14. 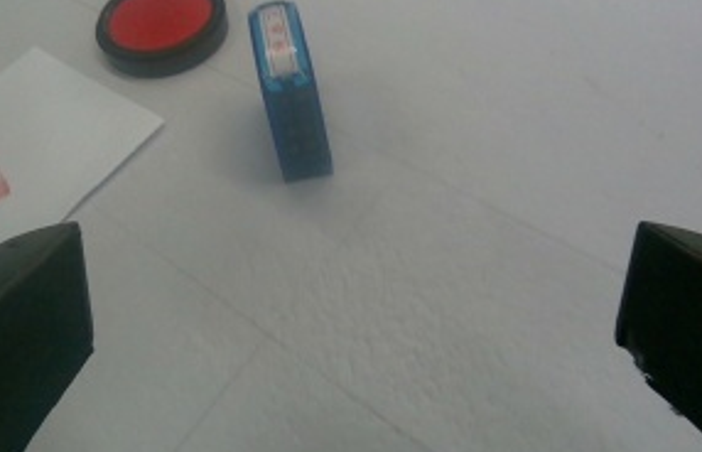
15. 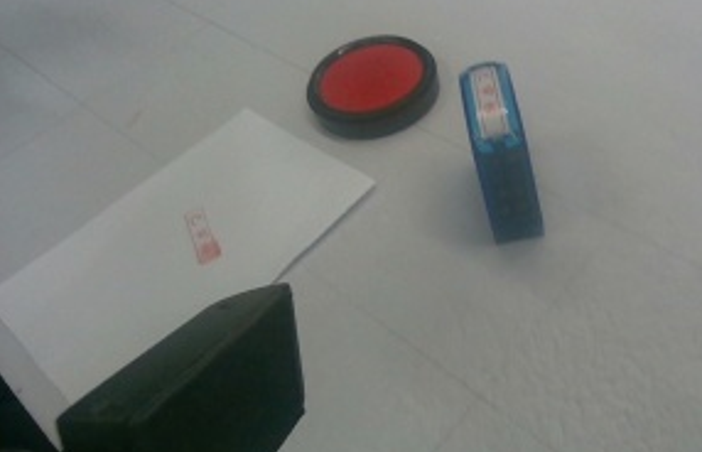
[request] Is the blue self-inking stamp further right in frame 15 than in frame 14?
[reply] Yes.
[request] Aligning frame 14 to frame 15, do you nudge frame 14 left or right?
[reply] Right.
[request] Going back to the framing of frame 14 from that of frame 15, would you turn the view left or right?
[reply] Right.
